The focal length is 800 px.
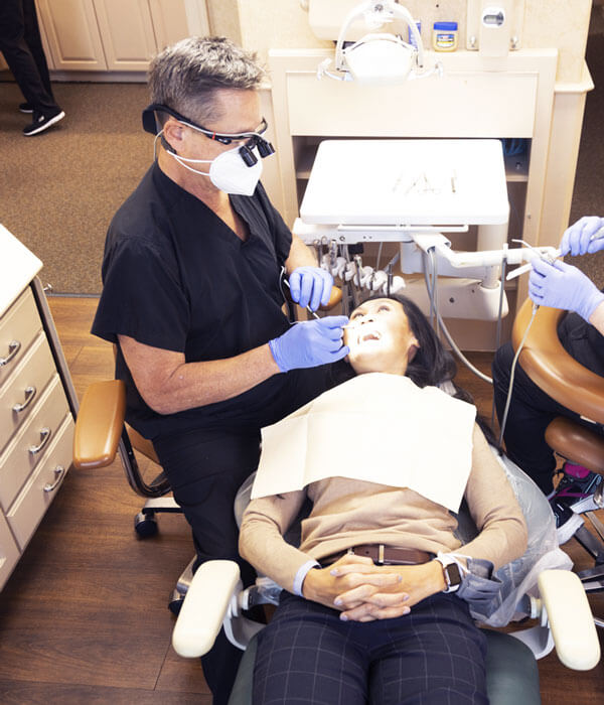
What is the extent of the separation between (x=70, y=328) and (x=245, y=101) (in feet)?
5.19

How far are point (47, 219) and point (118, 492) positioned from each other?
1.61 meters

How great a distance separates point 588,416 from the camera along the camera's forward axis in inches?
52.8

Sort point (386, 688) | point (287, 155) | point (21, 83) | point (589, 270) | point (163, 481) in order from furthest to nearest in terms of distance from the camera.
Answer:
1. point (21, 83)
2. point (589, 270)
3. point (287, 155)
4. point (163, 481)
5. point (386, 688)

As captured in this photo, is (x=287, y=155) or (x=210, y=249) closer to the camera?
(x=210, y=249)

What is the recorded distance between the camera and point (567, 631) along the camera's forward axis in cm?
106

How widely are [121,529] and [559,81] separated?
62.2 inches

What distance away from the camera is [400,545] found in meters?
1.23

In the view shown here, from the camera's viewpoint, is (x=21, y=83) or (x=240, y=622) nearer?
(x=240, y=622)

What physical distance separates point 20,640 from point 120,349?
28.7 inches

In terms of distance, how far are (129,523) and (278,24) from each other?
4.43 feet

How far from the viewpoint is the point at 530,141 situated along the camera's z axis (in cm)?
217

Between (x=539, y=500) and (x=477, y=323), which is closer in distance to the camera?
(x=539, y=500)

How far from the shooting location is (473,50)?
198 centimetres

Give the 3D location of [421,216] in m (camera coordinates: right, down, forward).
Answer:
(0.25, -0.29, 1.67)

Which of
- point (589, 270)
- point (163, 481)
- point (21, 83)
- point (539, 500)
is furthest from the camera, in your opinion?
point (21, 83)

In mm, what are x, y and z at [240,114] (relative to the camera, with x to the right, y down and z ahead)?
(-104, -401, 1340)

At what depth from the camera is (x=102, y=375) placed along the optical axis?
8.24ft

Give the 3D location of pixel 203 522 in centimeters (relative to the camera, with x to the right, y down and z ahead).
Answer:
(-18, 32, 149)

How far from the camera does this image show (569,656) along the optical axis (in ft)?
3.40

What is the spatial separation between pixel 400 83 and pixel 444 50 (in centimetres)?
38

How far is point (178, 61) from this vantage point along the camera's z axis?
1301 millimetres

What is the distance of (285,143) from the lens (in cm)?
216
